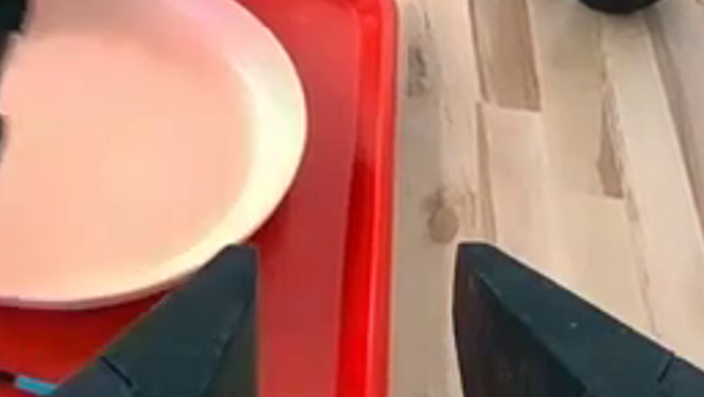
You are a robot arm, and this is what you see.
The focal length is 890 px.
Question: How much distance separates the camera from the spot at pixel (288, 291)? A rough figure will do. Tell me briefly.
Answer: Estimated at 46 cm.

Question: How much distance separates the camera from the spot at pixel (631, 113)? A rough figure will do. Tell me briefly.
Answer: Estimated at 59 cm.

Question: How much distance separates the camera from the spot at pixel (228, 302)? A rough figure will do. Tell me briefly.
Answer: Estimated at 9 cm.

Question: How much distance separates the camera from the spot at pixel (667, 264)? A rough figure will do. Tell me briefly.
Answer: Estimated at 52 cm.

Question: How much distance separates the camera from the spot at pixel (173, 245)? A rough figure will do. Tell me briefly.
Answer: Estimated at 46 cm.

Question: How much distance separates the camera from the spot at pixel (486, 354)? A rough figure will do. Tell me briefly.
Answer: Estimated at 10 cm.

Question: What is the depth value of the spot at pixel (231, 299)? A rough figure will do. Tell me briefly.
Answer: 9 cm, roughly.

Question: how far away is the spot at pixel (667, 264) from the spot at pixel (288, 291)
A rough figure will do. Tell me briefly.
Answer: The distance is about 22 cm.

